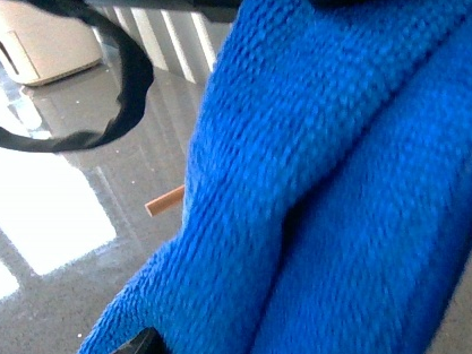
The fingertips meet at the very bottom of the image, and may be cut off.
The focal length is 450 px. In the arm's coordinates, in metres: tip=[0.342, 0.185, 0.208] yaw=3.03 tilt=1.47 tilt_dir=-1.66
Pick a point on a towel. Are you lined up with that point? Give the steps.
Towel: pixel (371, 213)
Where the gripper would land, going straight down: (337, 341)
Gap right in the picture ≈ 0.009 m
Gap up in the picture ≈ -0.005 m, after correcting for the viewing angle (in raw pixels, the point is above the landing spot)
Picture right, in the arm's axes = (cos(yaw), sin(yaw)) = (cos(3.03), sin(3.03)) = (-0.994, 0.111)
Picture up, in the arm's axes = (-sin(yaw), cos(yaw)) = (-0.111, -0.994)
Move = gap right × picture right + gap up × picture up = 0.009 × (-0.994, 0.111) + (-0.005) × (-0.111, -0.994) = (-0.008, 0.006) m
Target = tip + move = (0.342, 0.185) + (-0.008, 0.006) = (0.334, 0.191) m
Distance to move = √((-0.008)² + 0.006²) = 0.010 m
Lined up (within 0.02 m)? 0.010 < 0.02, so yes
